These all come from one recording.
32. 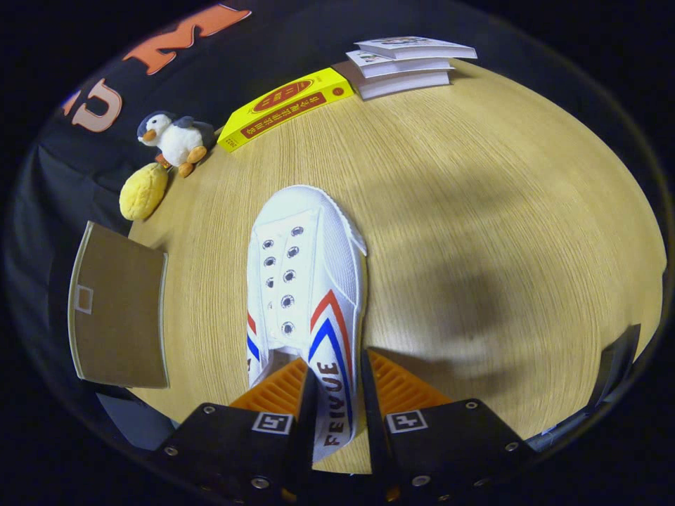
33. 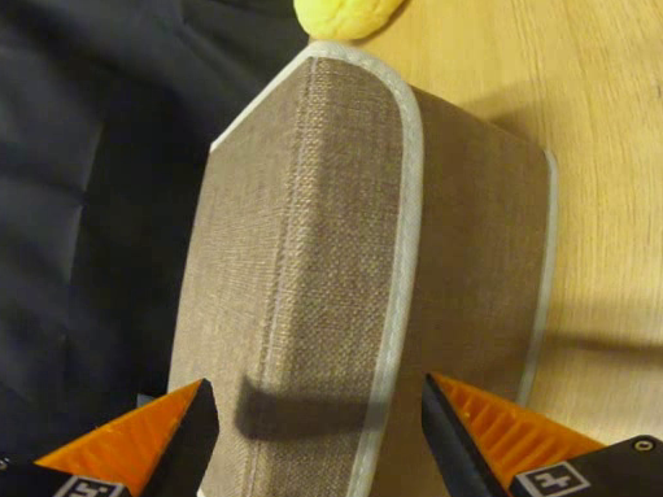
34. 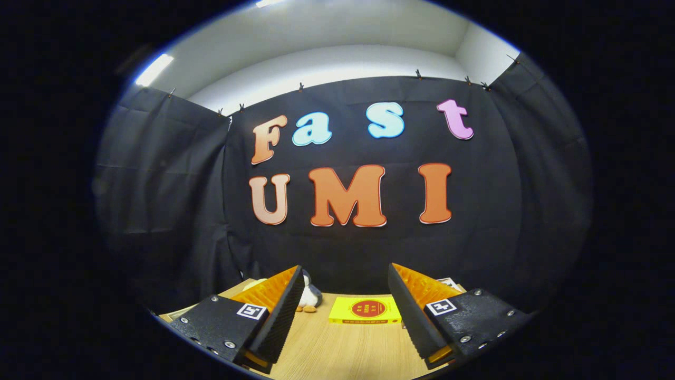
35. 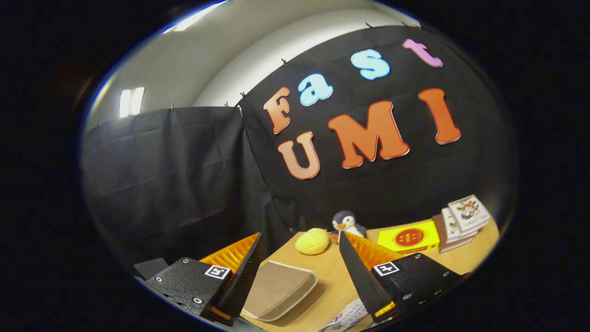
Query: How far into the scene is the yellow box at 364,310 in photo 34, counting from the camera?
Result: 49.5 centimeters
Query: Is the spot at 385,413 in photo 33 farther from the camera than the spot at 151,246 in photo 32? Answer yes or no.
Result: no
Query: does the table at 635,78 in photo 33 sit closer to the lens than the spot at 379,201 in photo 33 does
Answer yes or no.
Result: no
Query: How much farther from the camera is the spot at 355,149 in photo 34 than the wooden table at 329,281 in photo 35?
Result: 40.6 centimeters
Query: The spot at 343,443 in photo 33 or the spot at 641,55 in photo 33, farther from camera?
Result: the spot at 641,55 in photo 33
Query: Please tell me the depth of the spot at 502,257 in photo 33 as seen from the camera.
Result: 21.6 centimeters
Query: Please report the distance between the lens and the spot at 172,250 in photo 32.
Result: 32.3 centimeters
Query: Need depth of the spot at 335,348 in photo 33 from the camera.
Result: 15.3 centimeters
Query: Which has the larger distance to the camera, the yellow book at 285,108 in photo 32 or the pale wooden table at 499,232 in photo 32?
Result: the yellow book
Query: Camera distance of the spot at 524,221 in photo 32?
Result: 13.7 centimeters
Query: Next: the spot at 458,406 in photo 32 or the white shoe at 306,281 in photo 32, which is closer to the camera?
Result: the spot at 458,406 in photo 32
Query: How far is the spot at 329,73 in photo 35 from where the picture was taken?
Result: 73.2 centimeters
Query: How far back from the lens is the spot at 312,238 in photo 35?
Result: 66.6 centimeters
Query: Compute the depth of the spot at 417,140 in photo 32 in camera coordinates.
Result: 20.9 centimeters
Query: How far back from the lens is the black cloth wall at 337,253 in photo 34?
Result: 80.5 centimeters
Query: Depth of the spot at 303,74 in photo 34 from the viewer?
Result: 106.9 centimeters
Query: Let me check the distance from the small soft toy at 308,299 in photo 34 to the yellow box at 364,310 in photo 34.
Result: 21.8 centimeters
